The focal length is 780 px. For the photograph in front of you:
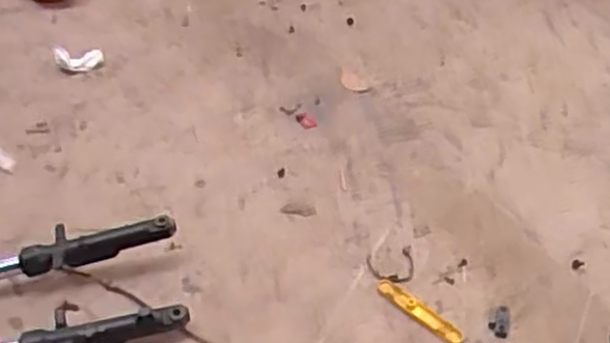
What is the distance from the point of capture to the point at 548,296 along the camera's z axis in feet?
3.81

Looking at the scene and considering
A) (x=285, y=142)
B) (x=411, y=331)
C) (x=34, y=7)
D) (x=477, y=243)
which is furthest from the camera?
(x=34, y=7)

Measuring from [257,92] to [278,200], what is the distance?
0.26 meters

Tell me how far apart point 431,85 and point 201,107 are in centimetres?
44.6

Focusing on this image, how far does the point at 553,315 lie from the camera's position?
1133 millimetres

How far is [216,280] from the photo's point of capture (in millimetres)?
1156

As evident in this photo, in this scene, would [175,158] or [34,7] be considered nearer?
[175,158]

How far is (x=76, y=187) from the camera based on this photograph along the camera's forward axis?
129.8 cm

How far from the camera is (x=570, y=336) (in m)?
1.10

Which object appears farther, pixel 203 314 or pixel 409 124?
pixel 409 124

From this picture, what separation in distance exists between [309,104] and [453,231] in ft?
1.21

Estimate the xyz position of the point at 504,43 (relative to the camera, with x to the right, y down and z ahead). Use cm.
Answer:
(42.9, -27.6, 166.0)

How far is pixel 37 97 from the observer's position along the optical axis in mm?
1451

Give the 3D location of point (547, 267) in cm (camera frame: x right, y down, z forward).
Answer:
(38.0, 15.1, 120.1)

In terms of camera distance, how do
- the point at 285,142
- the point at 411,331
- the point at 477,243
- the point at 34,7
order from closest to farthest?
the point at 411,331 → the point at 477,243 → the point at 285,142 → the point at 34,7

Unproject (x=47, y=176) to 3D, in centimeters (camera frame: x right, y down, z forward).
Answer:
(-42.2, 0.9, 130.7)

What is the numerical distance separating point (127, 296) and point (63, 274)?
0.10 metres

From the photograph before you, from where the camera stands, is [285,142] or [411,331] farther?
[285,142]

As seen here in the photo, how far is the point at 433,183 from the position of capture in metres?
1.33

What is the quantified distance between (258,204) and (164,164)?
0.19 m

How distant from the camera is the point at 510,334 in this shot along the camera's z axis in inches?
43.45

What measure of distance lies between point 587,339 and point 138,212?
2.338 feet

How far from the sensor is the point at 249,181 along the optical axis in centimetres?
130.0
